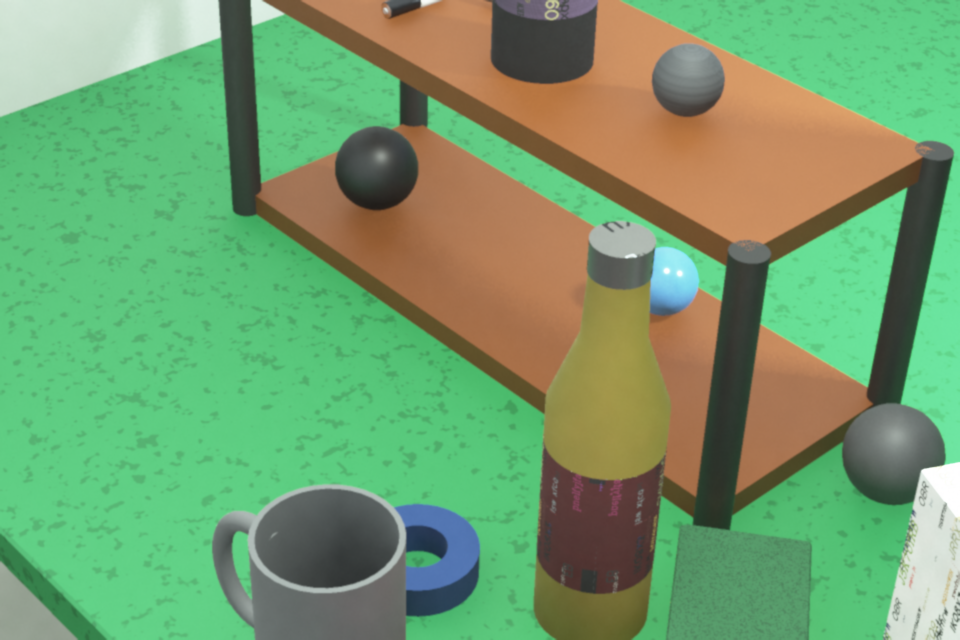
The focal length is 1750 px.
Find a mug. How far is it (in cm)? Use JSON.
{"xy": [318, 556], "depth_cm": 85.3}
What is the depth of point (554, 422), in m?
0.826
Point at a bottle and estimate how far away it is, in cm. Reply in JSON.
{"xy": [603, 452], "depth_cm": 81.7}
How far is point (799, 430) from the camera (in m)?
1.016
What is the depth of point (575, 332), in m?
1.088
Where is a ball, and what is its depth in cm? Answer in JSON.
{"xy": [376, 168], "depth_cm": 115.8}
